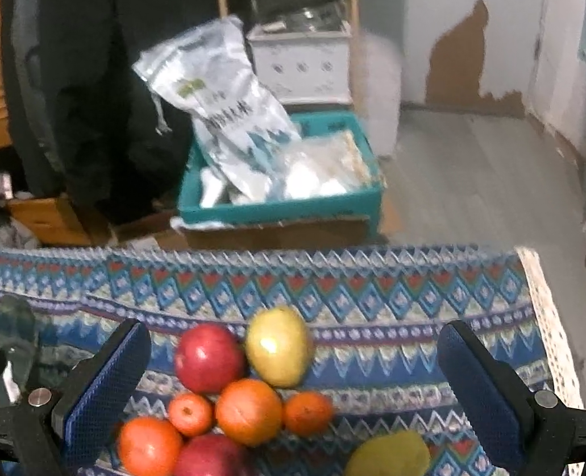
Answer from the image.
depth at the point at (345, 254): 434 mm
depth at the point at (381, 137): 1189 mm
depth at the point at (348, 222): 602 mm
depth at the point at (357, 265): 423 mm
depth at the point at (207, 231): 602 mm
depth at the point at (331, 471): 278 mm
